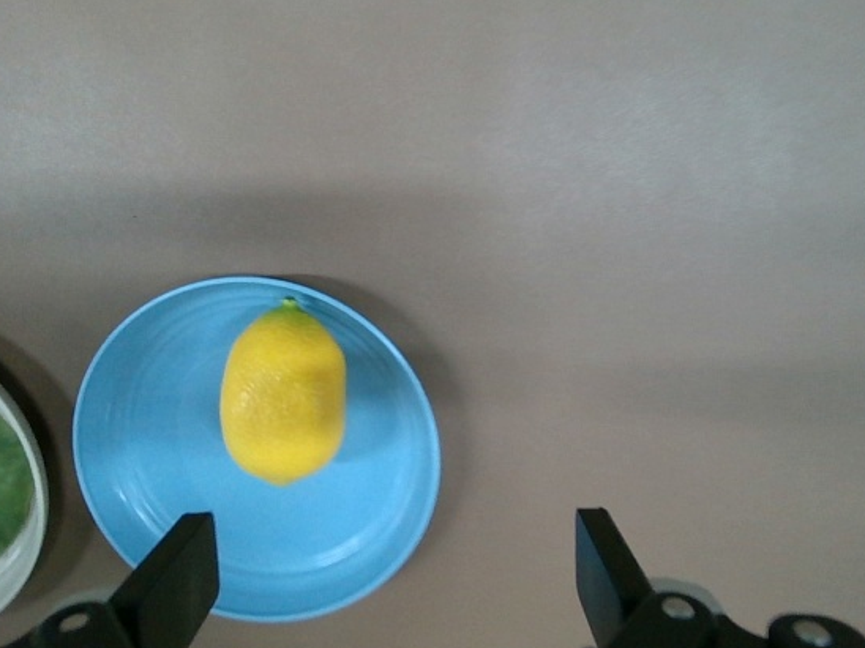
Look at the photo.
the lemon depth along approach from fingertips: 11.8 cm
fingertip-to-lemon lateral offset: 5.9 cm to the left
